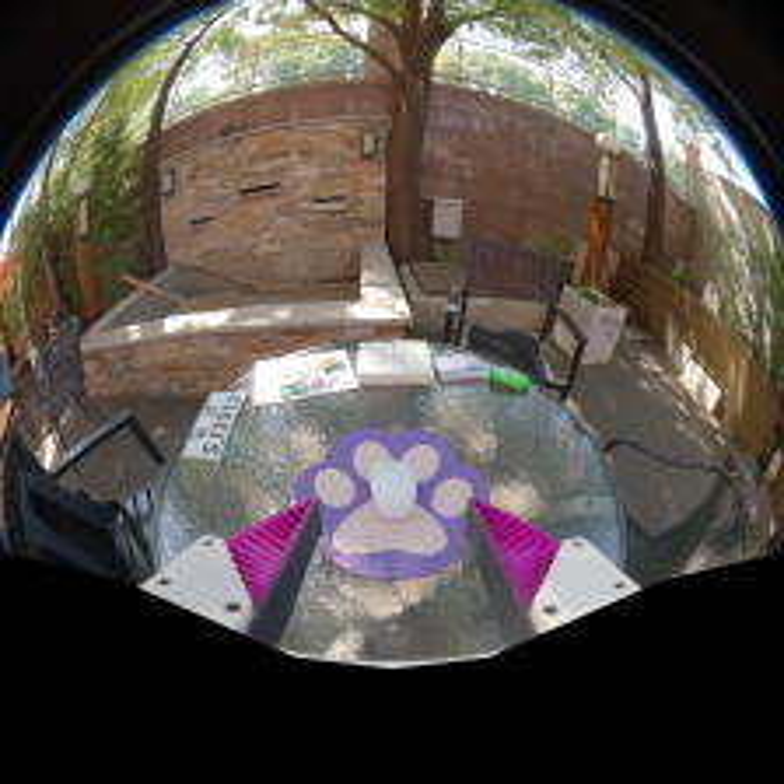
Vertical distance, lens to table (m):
0.374
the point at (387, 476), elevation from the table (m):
0.044
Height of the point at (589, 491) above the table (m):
0.000
